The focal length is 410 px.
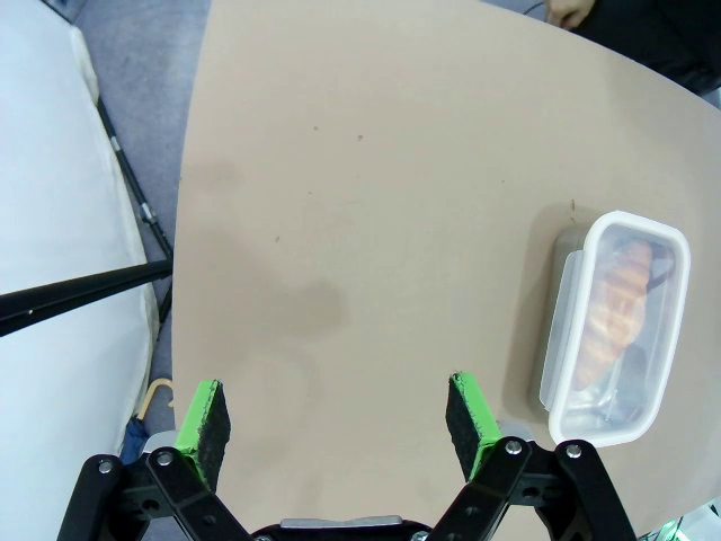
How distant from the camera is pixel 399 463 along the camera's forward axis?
326mm

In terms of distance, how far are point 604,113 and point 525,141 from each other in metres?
0.10

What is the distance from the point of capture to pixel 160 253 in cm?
112.5

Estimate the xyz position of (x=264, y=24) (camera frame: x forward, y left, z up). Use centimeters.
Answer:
(27.2, 7.5, 19.7)

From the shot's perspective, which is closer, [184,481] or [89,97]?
[184,481]

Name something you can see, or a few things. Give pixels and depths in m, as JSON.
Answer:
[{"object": "lidded tin", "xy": [614, 321], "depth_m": 0.309}]

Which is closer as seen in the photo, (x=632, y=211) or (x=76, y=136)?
(x=632, y=211)

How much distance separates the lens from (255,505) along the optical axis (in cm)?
31.5

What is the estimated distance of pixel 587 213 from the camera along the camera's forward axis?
0.32 m

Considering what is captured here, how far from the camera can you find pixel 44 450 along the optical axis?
603 mm

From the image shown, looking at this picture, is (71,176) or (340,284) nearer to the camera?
(340,284)

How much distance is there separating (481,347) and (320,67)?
256 millimetres

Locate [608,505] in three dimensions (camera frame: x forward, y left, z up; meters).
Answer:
(0.069, -0.055, -0.051)

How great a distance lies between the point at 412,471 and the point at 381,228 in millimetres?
211

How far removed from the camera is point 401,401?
319 mm

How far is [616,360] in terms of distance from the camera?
321 millimetres

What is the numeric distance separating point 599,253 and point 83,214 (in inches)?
40.57

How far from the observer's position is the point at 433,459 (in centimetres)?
33.0
